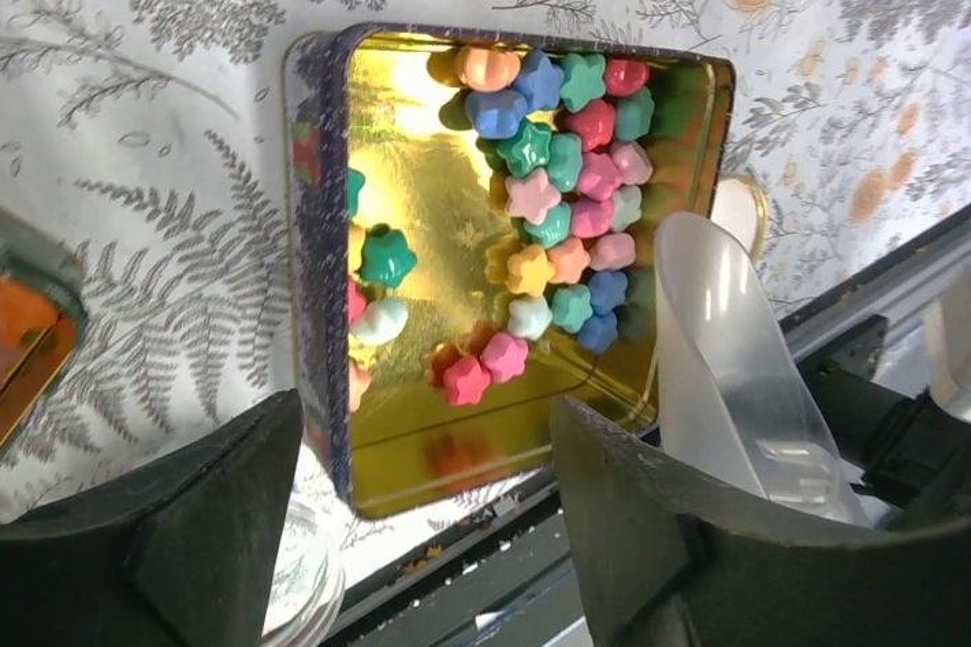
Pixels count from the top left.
For the fingertips to be even with the translucent scoop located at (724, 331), the arm must advance 38 mm.
Lining my fingers up with the gold tin located at (417, 447) takes a sideways move of 4 mm to the left.
In the left-right direction, the translucent scoop is displaced from the claw by 95 mm to the right.
The distance from the camera to the gold tin located at (417, 447) comes out to 268 mm.
